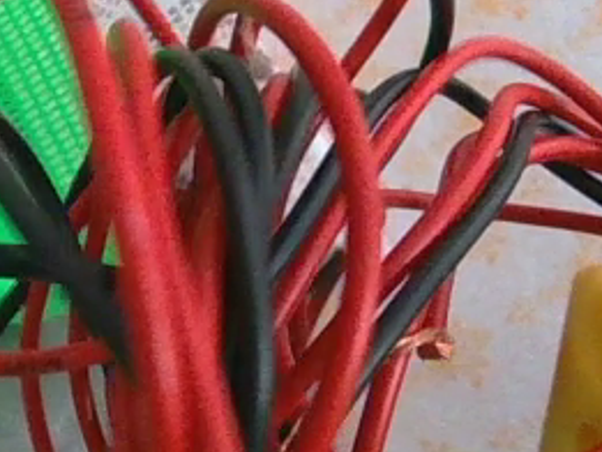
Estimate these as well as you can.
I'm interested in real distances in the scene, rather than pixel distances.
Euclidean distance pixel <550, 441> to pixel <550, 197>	0.606 m
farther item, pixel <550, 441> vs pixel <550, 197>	pixel <550, 197>
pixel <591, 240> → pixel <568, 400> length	0.605 m
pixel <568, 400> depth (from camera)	0.109 m
